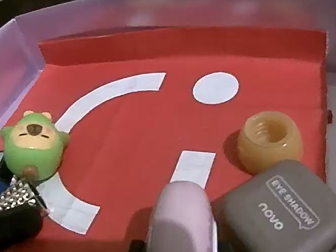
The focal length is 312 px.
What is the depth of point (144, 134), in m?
0.201
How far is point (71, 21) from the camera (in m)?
0.237
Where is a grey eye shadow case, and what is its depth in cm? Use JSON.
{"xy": [285, 220], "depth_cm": 12.1}
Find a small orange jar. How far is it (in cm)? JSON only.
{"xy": [271, 144], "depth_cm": 15.0}
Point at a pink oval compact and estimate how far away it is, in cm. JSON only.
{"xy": [182, 250], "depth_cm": 9.6}
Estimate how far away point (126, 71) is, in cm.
24.6
